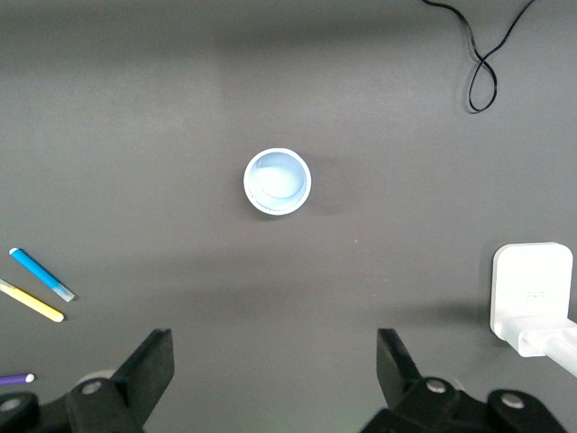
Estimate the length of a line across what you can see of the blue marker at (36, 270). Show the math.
True span ≈ 13.3 cm
Endpoints: (12, 249), (71, 299)
Span in pixels = √((71 − 12)² + (299 − 249)²) = 77 px
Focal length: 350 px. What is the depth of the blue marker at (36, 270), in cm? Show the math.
Depth = focal length × true span ÷ span in pixels = 350 × 13.3 ÷ 77 = 60.5 cm
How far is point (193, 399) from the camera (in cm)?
66.3
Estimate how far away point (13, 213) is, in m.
0.61
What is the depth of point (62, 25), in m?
0.54
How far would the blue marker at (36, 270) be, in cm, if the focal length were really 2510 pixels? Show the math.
Depth = focal length × true span ÷ span in pixels = 2510 × 13.3 ÷ 77 = 433.5 cm
